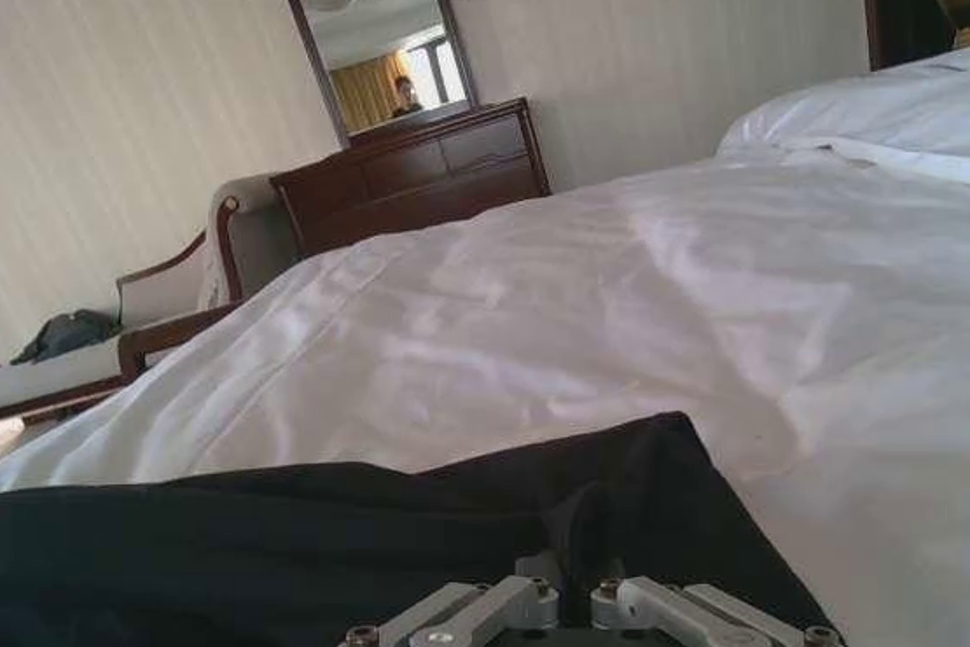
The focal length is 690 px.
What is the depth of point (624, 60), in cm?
319.1
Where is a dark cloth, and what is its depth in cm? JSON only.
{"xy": [77, 329], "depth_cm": 336.6}
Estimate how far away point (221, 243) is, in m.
2.826
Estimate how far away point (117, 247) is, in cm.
358.7
